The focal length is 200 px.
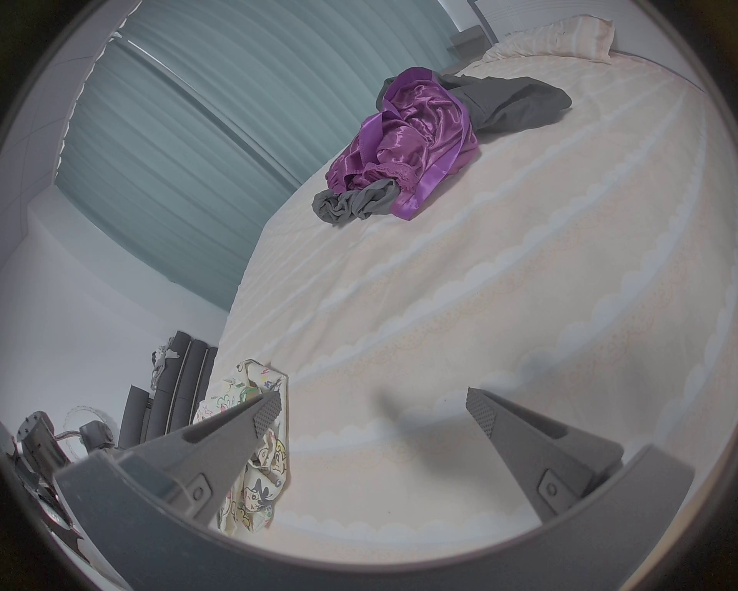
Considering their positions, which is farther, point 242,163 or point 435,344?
point 242,163

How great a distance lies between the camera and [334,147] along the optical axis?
3.933ft

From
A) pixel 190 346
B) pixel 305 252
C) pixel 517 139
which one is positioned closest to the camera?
pixel 517 139

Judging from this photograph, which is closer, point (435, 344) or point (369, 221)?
point (435, 344)

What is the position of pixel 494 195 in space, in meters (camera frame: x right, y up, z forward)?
(0.128, 0.103, 0.170)

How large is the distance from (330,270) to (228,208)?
5.322 ft

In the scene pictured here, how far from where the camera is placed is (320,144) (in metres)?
1.159

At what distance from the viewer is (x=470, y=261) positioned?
0.154 m

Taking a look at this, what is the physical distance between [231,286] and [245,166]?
122.7 cm

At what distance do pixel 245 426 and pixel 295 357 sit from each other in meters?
0.183

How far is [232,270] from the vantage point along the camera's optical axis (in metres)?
1.718

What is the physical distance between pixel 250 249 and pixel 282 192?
24.34 inches

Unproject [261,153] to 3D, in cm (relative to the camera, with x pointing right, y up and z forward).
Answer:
(-73.5, 98.0, 108.3)

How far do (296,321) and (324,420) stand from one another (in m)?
0.152

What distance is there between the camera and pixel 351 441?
13.6cm

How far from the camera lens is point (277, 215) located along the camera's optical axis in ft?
3.399

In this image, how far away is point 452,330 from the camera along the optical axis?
0.136m

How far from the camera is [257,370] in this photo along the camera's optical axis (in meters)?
0.234

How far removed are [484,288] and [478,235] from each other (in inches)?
2.23

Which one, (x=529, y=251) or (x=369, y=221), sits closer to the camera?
(x=529, y=251)

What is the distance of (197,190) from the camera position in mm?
1126

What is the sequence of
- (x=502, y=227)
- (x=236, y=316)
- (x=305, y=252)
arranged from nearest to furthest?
(x=502, y=227)
(x=305, y=252)
(x=236, y=316)

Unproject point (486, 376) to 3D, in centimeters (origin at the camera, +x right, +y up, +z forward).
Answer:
(7.2, -4.9, 10.6)
